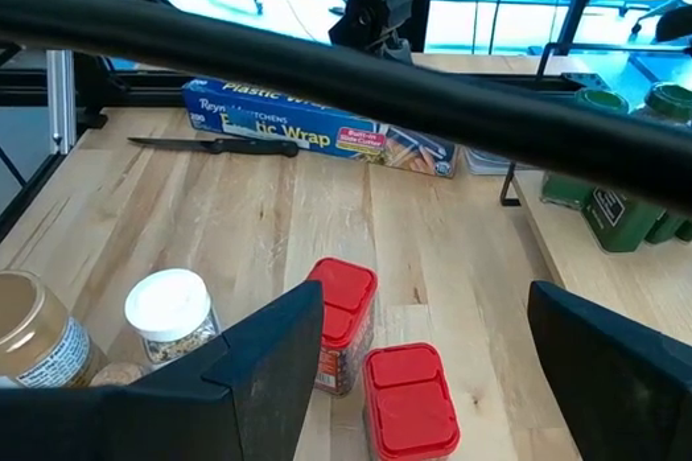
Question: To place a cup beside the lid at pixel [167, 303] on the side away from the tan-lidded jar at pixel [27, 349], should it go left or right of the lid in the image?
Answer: right

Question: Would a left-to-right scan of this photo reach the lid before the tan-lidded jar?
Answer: no

